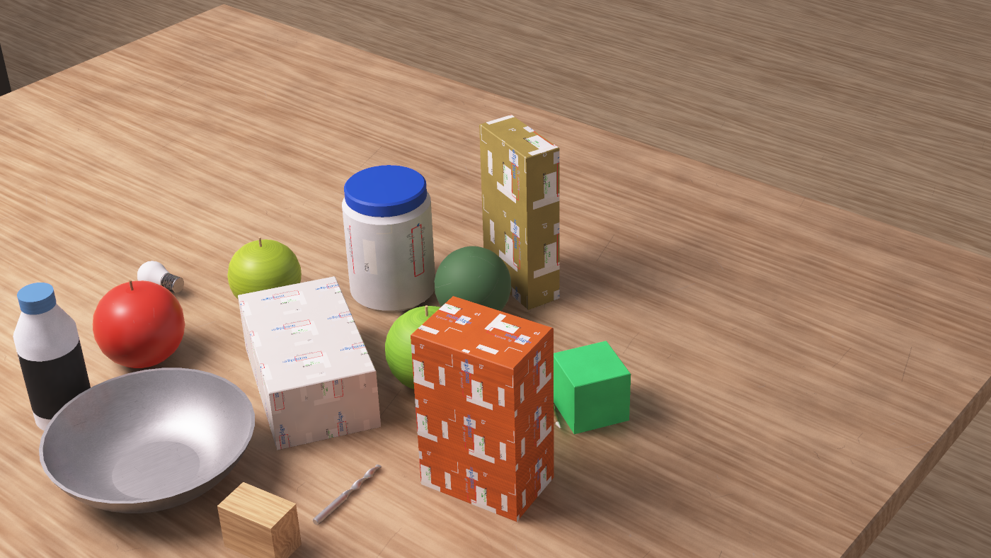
Q1. Jaw opening for the bottle? Answer in m.
A1. 0.05

Q2. Say the depth of the jar. Answer in m.
A2. 1.32

Q3. How long is the jar physically? Answer in m.
A3. 0.14

Q4. would the jar be more than 0.048 m across
A4. Yes

Q5. Teleop here, how wide is the box near <309, 362> so I can set the jaws? Answer in m.
A5. 0.10

